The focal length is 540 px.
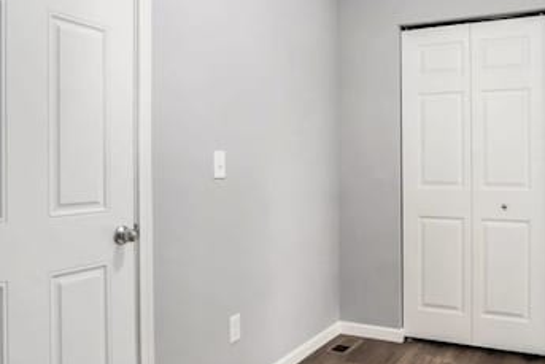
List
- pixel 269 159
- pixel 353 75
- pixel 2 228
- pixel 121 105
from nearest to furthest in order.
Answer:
pixel 2 228, pixel 121 105, pixel 269 159, pixel 353 75

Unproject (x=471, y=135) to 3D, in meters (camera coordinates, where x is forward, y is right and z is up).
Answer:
(3.20, 1.22, 0.28)

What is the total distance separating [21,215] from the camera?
1731mm

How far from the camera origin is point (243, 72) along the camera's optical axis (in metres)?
2.70

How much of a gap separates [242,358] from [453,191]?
63.1 inches

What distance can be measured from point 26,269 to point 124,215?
0.40m

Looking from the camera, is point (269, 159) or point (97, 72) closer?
point (97, 72)

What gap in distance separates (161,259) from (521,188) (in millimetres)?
2094

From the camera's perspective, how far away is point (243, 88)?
2.70 meters

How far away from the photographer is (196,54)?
2380mm

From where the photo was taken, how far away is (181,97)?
90.8 inches

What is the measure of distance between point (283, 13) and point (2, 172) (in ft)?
6.05

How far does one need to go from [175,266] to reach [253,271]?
60cm

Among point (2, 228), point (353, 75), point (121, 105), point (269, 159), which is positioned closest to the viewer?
point (2, 228)

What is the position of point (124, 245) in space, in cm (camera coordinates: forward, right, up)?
(207, -53, -23)

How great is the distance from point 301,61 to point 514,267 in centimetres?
177

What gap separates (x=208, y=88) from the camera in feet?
8.06

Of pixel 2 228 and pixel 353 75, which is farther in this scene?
pixel 353 75

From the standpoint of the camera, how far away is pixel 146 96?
2115 millimetres

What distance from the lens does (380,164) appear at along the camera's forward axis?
351 centimetres

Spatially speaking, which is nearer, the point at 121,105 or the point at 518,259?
the point at 121,105

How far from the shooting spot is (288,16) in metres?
3.08

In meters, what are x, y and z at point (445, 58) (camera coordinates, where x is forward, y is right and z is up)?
(3.26, 1.08, 0.78)
